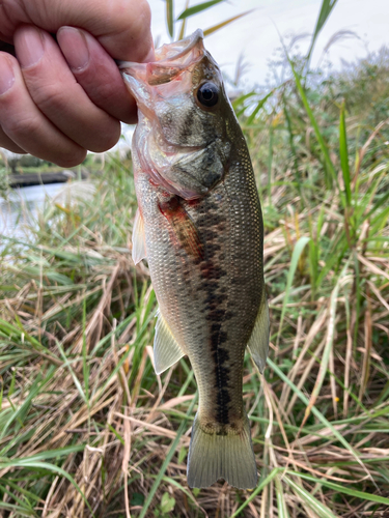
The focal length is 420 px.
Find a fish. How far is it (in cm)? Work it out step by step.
Position in the image: (200, 248)
Edges: (175, 42), (231, 484)
Size in the image = √((231 − 175)² + (484 − 42)²) = 446 px
Actual size ≈ 19.7 cm
Depth = focal length × actual size / size in the image = 420 × 19.7 / 446 = 18.6 cm
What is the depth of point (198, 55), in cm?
17.8
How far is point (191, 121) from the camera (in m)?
0.183
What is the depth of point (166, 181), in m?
0.183
